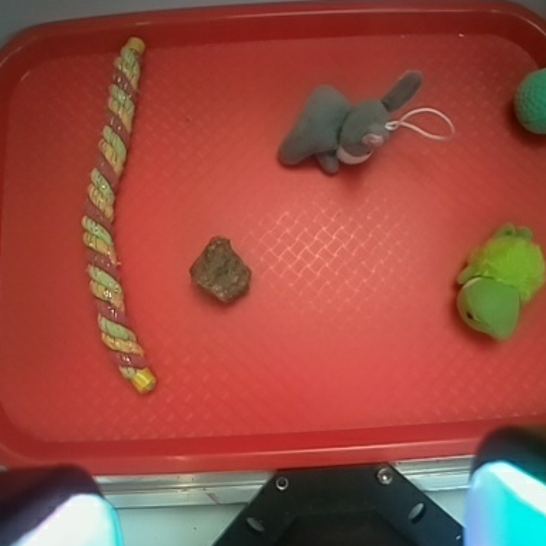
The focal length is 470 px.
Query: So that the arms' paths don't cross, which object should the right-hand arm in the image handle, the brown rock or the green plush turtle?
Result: The green plush turtle
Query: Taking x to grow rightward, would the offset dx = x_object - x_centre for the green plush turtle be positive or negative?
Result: Positive
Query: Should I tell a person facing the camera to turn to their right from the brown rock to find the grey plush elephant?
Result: No
